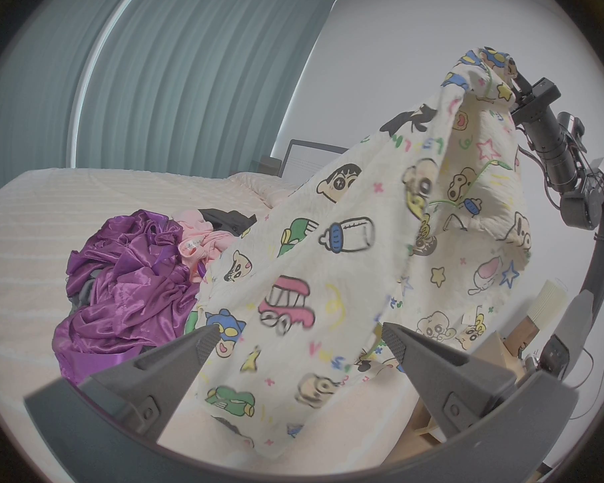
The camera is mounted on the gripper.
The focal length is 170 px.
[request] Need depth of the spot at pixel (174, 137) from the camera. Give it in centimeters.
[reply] 103 cm, roughly.
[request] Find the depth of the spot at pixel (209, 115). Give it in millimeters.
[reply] Approximately 1108 mm.
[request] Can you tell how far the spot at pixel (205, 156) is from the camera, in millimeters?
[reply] Around 1280 mm.
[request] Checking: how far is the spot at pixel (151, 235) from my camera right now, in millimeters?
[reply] Its depth is about 240 mm.
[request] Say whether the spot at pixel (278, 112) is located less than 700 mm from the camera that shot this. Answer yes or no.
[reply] No.
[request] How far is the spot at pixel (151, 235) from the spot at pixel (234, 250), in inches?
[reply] Looks like 7 in.
